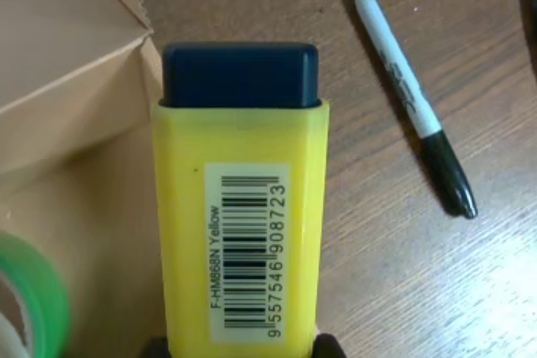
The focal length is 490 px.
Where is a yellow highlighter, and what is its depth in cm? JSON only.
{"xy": [240, 119], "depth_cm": 6.7}
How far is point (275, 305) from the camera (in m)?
0.076
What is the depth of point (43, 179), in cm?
24.2
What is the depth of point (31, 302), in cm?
19.1
